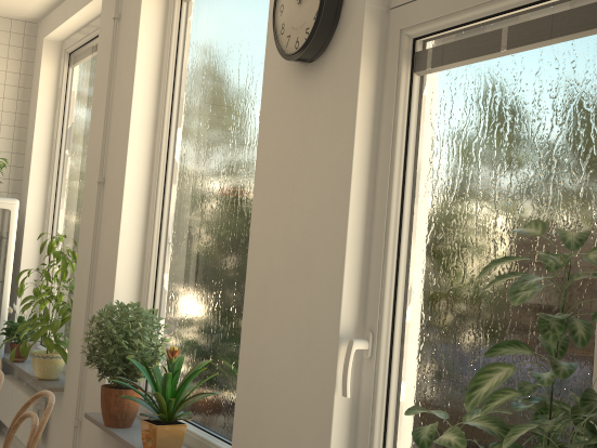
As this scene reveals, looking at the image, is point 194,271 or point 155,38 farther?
point 155,38

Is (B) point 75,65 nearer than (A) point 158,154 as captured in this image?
No

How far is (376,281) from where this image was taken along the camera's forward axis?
2.69 meters

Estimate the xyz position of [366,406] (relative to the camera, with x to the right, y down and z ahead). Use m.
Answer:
(0.19, 0.51, 2.68)

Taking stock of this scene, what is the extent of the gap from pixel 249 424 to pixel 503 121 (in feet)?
4.61

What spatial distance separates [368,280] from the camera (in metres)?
2.73

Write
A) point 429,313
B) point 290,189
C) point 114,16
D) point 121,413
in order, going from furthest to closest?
point 114,16 > point 121,413 > point 290,189 > point 429,313

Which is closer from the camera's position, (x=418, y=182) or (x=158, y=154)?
(x=418, y=182)

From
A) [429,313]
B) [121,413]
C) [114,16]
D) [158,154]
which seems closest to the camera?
[429,313]

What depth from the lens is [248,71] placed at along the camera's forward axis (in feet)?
12.8

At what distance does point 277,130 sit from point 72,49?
12.9ft

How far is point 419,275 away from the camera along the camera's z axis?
257 cm

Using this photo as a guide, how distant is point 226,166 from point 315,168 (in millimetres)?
1159

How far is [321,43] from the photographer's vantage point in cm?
289

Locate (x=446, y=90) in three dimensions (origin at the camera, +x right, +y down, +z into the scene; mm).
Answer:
(394, -355, 2527)

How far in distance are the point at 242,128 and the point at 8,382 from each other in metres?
3.16

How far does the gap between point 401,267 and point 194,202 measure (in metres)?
1.83

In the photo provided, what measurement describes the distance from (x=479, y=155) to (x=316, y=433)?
0.94m

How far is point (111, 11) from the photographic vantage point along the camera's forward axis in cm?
523

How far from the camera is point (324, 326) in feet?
9.08

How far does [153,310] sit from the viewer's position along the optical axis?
14.3 feet

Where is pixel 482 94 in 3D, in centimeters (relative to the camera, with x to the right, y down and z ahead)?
(46, -32, 239)

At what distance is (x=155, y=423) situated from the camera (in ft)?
12.4
